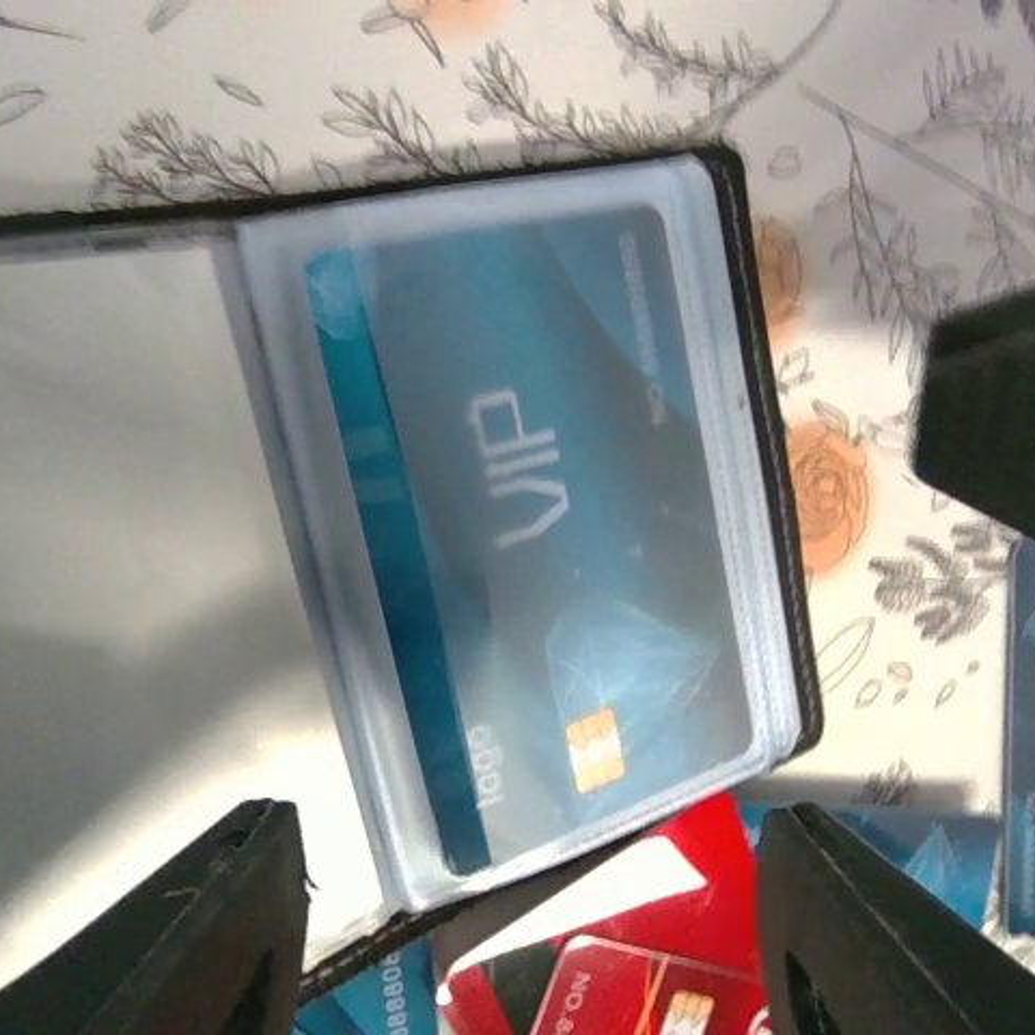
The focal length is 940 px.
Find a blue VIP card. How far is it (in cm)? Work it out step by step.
Location: (497, 333)
Endpoints: (478, 231), (613, 811)
Apparent size = √((613 - 478)² + (811 - 231)²) = 596 px
True size ≈ 8.5 cm
Depth = focal length · true size / apparent size = 940 · 8.5 / 596 = 13.4 cm
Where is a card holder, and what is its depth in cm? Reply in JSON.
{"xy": [78, 486], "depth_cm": 10.9}
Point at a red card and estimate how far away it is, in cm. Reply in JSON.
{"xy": [630, 990], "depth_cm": 14.6}
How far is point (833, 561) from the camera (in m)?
0.170
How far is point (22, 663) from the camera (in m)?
0.105
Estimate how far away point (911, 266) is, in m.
0.173
